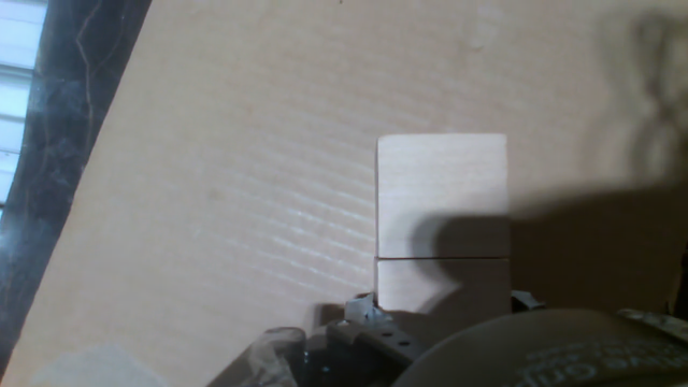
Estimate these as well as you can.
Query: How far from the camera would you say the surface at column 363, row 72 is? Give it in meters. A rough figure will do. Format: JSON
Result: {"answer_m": 0.25}
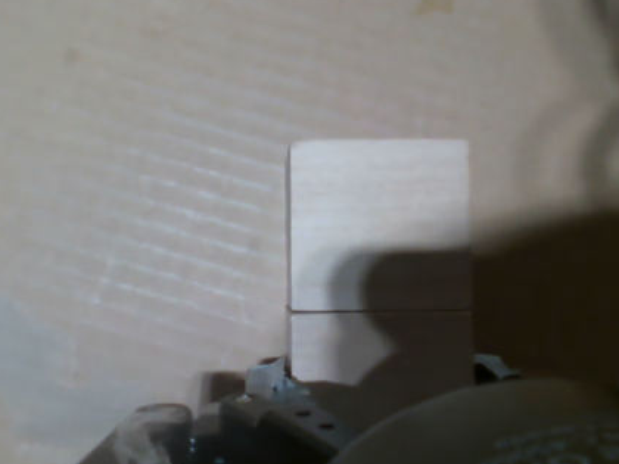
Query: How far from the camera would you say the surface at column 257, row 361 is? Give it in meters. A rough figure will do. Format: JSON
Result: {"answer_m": 0.23}
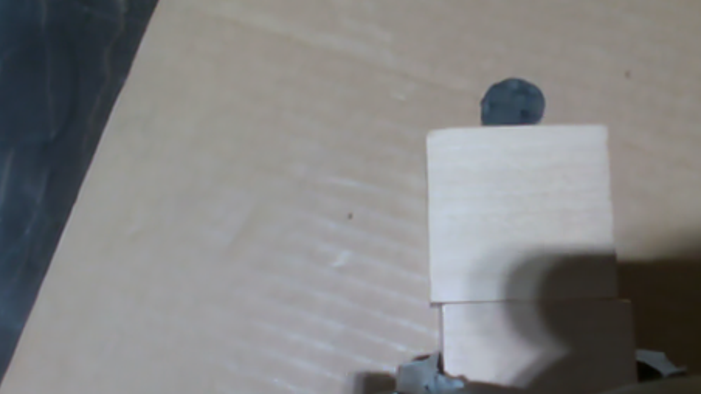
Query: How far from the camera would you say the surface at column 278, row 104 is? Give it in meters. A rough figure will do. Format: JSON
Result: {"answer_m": 0.25}
